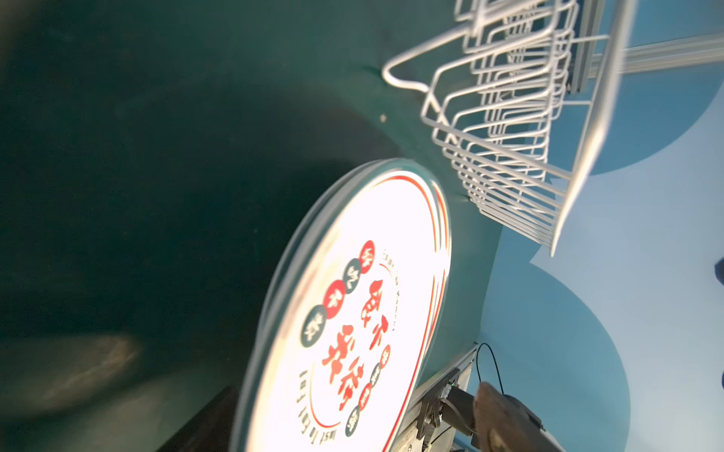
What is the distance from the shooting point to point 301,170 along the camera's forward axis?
0.429 feet

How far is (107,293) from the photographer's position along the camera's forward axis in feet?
0.274

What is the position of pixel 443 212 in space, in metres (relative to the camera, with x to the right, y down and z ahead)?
(0.068, -0.022, 0.202)

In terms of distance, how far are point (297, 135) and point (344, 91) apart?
40mm

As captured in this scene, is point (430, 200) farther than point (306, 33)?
Yes

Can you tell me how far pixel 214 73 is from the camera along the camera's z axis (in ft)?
0.300

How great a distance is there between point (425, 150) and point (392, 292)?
127mm

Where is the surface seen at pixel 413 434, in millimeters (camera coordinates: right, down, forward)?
(87, 280, 394)

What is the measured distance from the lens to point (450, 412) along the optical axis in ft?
1.414

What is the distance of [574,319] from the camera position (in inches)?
24.45

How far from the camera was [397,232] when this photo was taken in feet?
0.548

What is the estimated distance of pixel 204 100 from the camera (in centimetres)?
9.1

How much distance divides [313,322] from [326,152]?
0.279 feet

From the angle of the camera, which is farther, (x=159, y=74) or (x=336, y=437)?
(x=336, y=437)

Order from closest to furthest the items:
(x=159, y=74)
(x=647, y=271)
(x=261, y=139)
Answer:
(x=159, y=74), (x=261, y=139), (x=647, y=271)

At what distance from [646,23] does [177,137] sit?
0.882 m

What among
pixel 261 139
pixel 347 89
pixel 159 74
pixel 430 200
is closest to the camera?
pixel 159 74

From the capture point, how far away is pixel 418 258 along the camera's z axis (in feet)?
0.661

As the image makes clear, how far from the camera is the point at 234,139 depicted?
10.2 cm

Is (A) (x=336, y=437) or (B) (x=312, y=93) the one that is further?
(A) (x=336, y=437)

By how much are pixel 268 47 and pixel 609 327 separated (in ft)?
2.714

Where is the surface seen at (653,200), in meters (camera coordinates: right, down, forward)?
(0.655, -0.089, 0.560)

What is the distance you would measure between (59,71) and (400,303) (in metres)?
0.197
